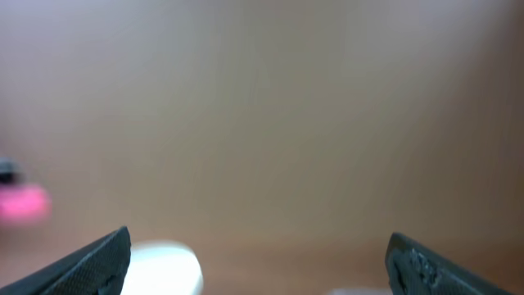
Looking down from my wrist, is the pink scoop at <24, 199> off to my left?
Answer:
yes
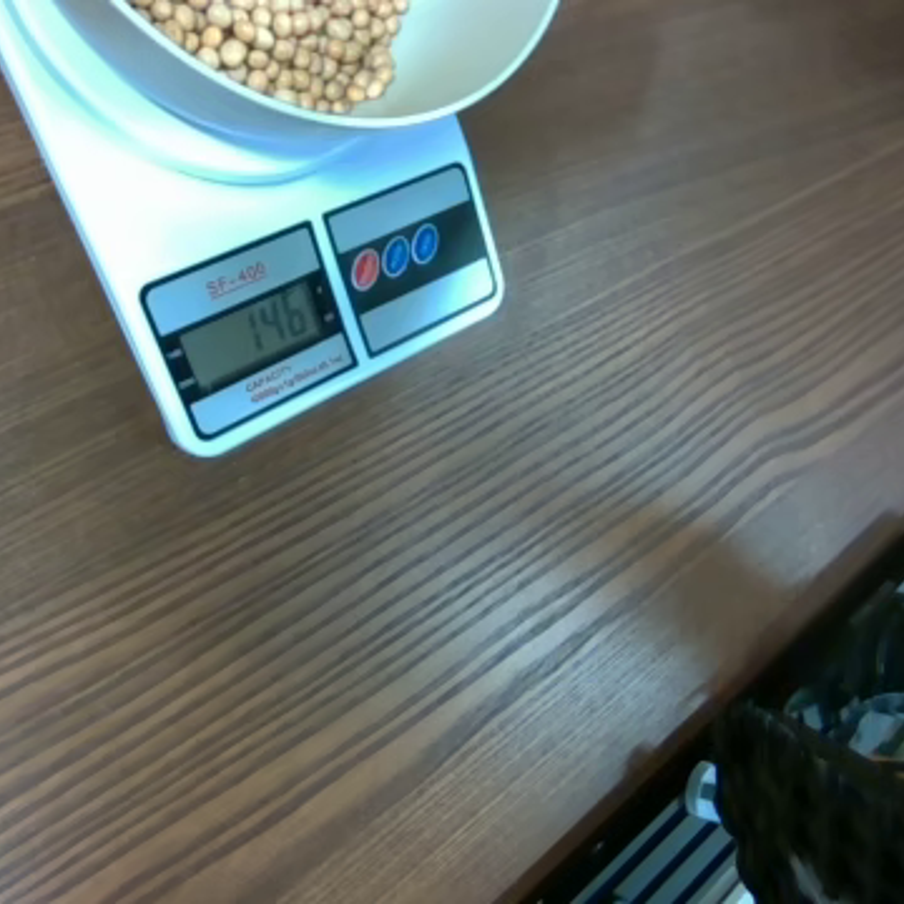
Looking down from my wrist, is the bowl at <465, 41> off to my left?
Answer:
no
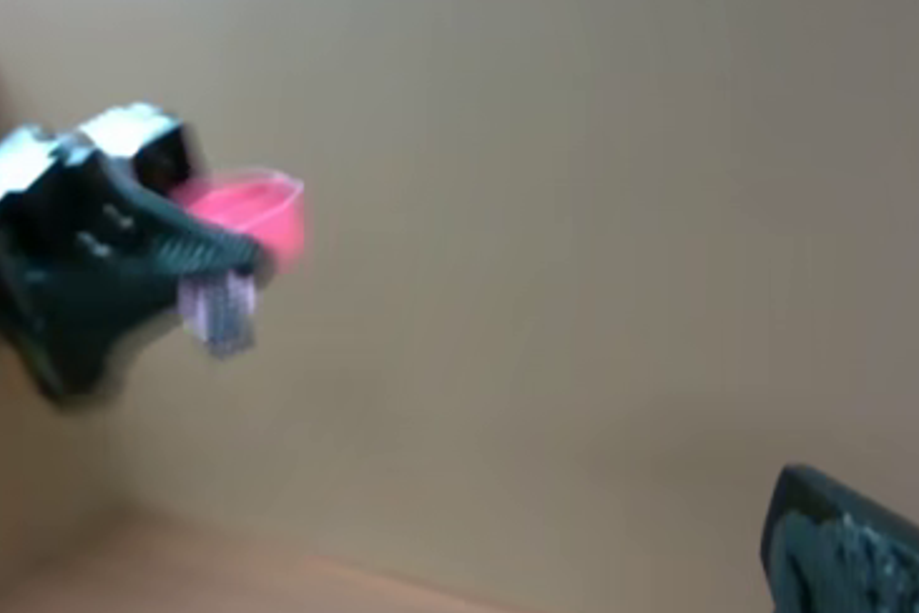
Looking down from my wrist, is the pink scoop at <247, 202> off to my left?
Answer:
yes
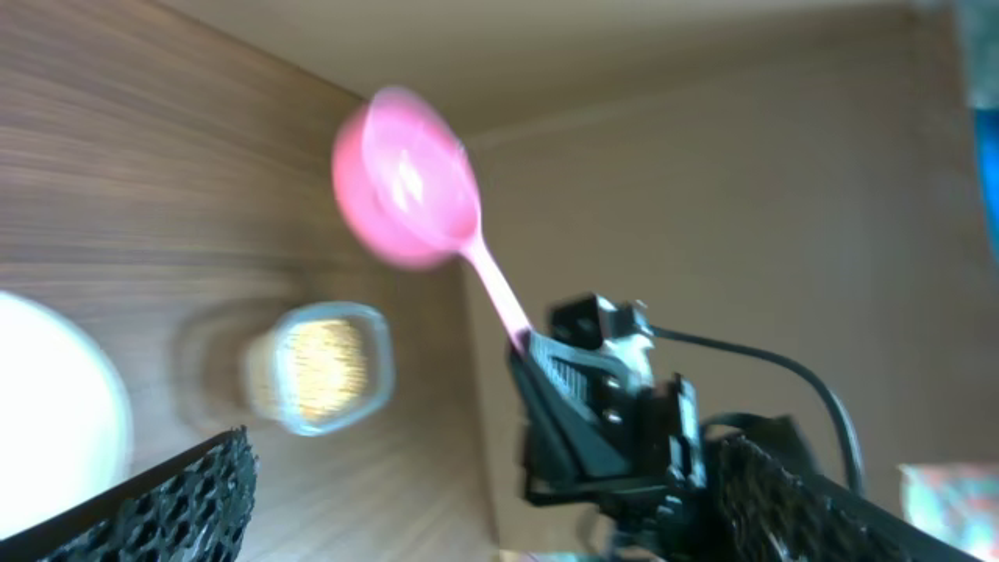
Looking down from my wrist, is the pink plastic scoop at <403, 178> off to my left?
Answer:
yes
